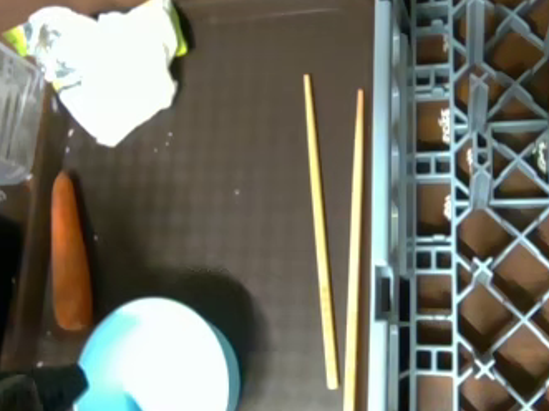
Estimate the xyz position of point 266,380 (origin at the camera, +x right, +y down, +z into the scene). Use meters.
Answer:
(-0.005, 0.128, 0.391)

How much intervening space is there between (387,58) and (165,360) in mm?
273

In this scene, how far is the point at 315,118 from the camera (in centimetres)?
42.0

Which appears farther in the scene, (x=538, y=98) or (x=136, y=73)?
(x=136, y=73)

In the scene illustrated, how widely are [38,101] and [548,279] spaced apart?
45.3 centimetres

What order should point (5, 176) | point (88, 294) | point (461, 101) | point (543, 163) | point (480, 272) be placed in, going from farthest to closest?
1. point (5, 176)
2. point (88, 294)
3. point (461, 101)
4. point (543, 163)
5. point (480, 272)

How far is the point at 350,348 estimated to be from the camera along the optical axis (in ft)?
1.209

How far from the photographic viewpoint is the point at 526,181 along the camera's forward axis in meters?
0.350

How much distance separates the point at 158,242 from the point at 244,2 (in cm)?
21.4

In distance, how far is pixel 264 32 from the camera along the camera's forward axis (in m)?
0.454

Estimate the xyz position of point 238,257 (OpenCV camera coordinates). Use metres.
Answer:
(-0.027, 0.041, 0.419)

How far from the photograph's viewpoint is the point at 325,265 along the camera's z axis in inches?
15.39

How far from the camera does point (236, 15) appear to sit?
1.534ft

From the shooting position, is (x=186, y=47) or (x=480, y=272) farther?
(x=186, y=47)

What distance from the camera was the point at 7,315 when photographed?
479 millimetres

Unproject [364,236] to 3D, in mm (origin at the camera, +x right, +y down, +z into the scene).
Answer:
(66, 22, 386)

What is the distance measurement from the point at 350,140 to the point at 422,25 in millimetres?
103

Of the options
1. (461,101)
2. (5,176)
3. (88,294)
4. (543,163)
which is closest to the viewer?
(543,163)

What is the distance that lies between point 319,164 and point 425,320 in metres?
0.140

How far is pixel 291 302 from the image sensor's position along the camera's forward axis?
39.7 cm

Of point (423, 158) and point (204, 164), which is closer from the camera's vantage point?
point (423, 158)

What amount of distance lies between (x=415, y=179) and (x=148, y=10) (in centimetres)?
25.8

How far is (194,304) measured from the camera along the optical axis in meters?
0.423
